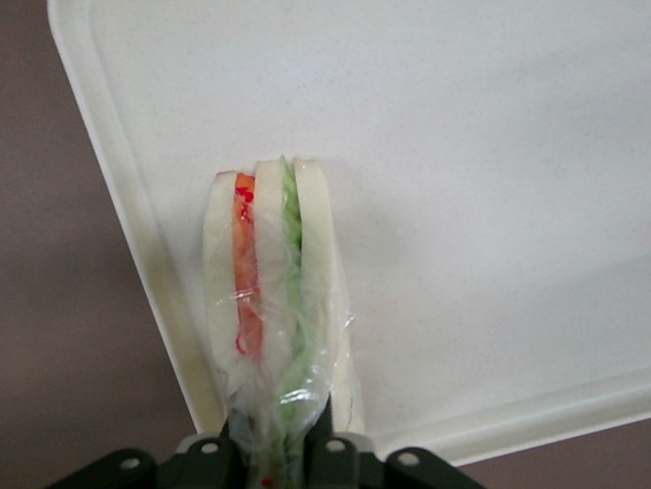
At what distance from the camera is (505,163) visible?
20.2 cm

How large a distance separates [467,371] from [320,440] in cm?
12.7

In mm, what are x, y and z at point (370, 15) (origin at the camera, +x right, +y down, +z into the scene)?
(19, -97, 191)

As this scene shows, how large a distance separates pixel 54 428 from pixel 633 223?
302 millimetres

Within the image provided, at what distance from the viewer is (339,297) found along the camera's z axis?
0.15 meters

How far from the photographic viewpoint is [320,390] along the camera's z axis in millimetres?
127

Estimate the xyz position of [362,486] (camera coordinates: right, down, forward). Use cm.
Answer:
(0.9, 5.7, 10.3)

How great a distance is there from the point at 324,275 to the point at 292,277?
0.01 metres

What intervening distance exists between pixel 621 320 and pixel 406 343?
10.7cm

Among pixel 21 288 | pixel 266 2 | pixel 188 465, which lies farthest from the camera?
pixel 21 288

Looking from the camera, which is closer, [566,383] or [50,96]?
[50,96]

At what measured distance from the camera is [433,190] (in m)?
0.20

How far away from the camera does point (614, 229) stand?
20.8 cm

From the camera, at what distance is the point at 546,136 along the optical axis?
0.20 meters

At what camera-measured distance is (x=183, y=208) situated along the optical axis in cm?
20.4

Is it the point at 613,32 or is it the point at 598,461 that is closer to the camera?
the point at 613,32

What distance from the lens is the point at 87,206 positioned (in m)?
0.21

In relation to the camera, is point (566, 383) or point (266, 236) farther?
point (566, 383)

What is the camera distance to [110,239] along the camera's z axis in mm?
209

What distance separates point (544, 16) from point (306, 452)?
19.7cm

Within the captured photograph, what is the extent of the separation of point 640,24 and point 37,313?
0.30 metres

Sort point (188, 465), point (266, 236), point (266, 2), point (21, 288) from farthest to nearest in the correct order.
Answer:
point (21, 288) → point (266, 2) → point (266, 236) → point (188, 465)

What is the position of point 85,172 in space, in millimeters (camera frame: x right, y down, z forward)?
(-109, -33, 203)
